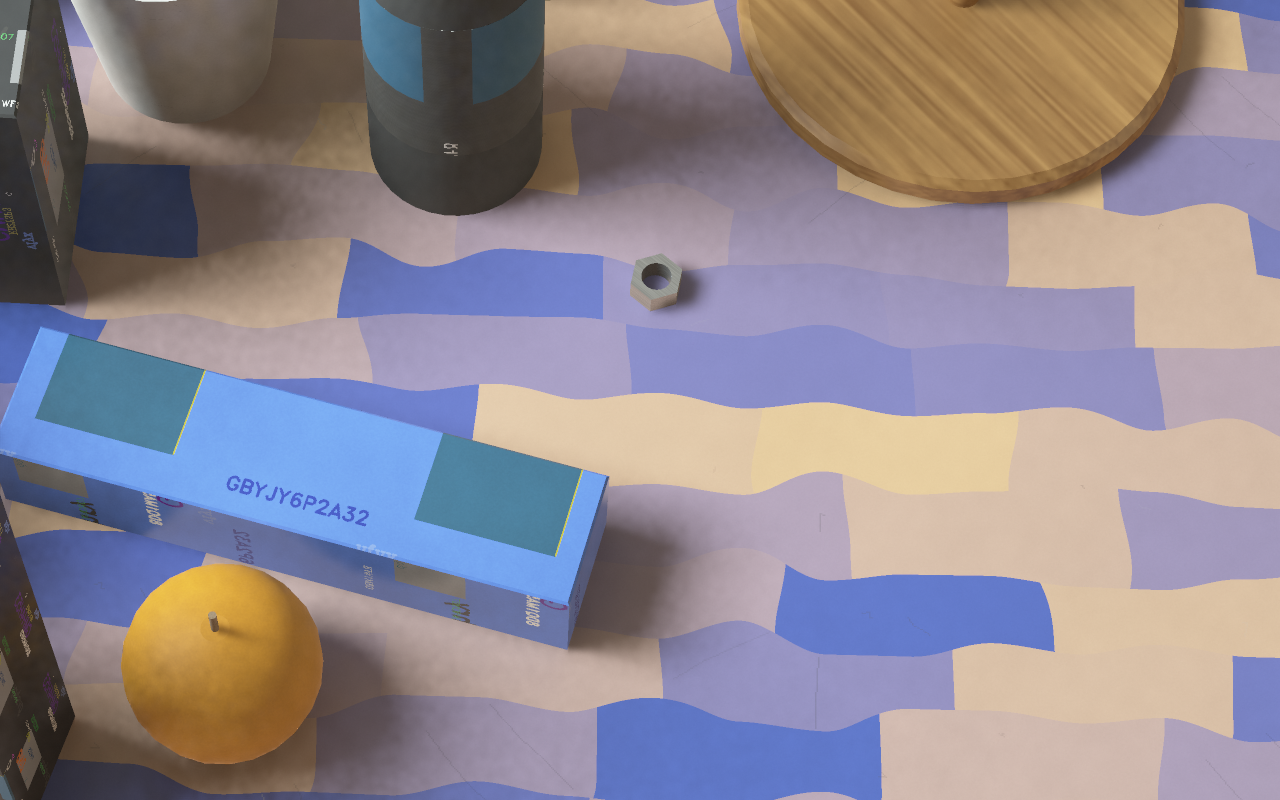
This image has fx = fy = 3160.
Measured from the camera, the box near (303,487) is 39.3 inches away.
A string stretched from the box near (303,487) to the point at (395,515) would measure 1.2 inches.
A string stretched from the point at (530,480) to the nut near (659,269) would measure 4.3 inches.
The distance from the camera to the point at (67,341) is 40.1 inches.
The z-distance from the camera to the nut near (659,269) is 42.4 inches.
